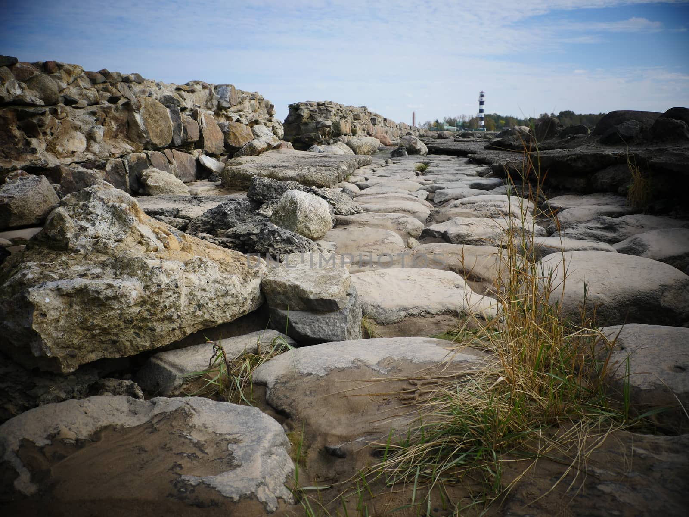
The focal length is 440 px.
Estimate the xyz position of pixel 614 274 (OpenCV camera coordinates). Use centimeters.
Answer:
(150, 9, 244)

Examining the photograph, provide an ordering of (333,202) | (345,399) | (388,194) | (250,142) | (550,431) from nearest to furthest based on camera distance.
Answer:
(550,431)
(345,399)
(333,202)
(388,194)
(250,142)

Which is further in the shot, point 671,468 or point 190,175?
point 190,175

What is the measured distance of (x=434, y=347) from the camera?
1.91m

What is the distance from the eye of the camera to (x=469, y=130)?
26812 millimetres

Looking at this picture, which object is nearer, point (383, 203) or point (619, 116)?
point (383, 203)

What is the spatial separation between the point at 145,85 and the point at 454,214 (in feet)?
13.0

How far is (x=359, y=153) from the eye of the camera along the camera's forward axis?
1155 centimetres

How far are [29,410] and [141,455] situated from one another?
464 mm

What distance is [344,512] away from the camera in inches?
45.8

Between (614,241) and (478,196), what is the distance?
66.1 inches

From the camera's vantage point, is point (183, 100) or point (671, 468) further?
point (183, 100)

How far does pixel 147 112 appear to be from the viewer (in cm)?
494

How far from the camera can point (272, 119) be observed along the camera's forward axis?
338 inches

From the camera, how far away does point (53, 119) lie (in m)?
4.01

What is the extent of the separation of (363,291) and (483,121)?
1077 inches

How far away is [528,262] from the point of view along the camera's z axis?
1.68m

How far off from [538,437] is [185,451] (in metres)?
1.04

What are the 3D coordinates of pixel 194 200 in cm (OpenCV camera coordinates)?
(-146, -57, 429)

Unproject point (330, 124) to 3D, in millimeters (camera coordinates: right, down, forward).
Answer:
(-339, -3235, 10633)

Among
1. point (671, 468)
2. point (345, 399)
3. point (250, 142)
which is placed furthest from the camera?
point (250, 142)

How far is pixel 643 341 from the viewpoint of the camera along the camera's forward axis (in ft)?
5.58

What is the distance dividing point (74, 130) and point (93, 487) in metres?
4.05
